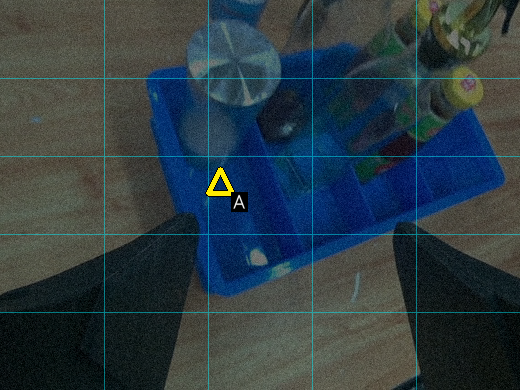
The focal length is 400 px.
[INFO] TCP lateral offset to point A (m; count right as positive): -0.080
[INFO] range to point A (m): 0.411
